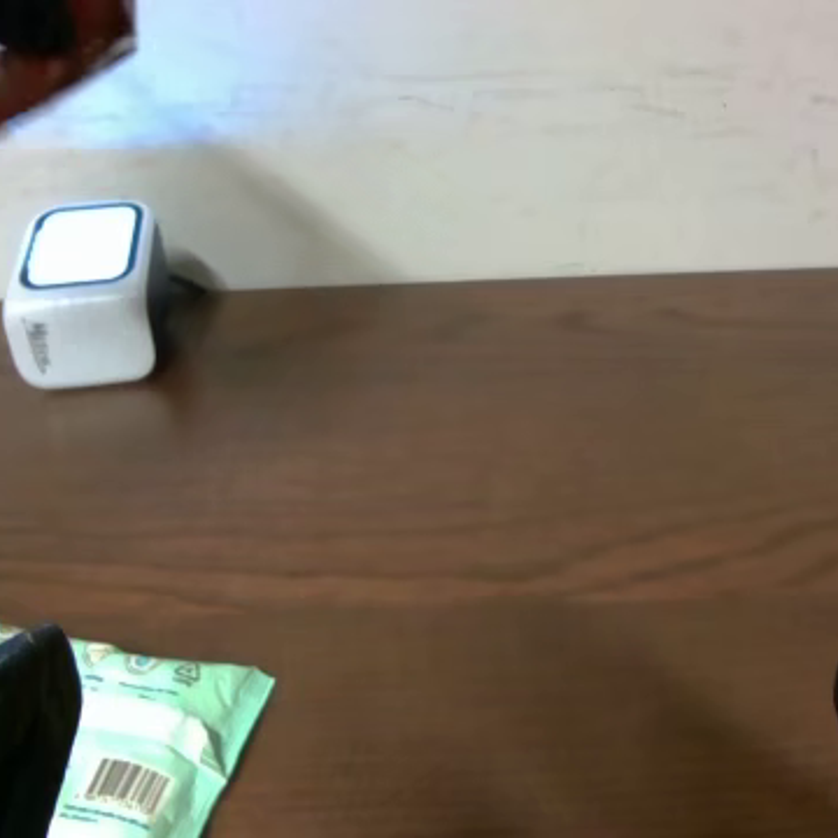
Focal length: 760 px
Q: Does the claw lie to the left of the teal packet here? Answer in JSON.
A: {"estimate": false}
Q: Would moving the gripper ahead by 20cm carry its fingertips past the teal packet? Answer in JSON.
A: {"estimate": true}
